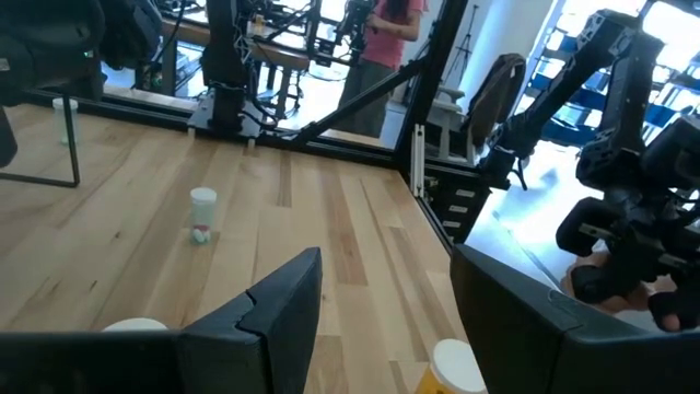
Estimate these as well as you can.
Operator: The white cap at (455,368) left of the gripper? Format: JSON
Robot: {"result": false}
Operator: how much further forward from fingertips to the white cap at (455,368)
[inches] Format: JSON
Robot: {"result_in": 4.2}
